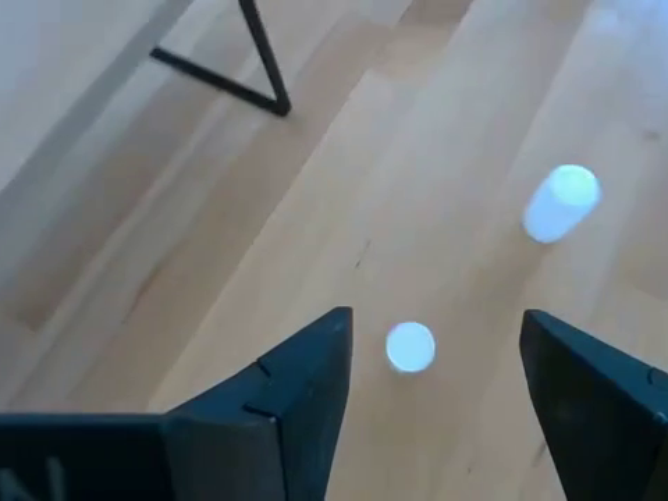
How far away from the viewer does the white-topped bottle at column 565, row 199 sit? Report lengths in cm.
Somewhere near 27.4 cm.
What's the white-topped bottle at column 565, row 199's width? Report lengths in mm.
Around 34 mm across.
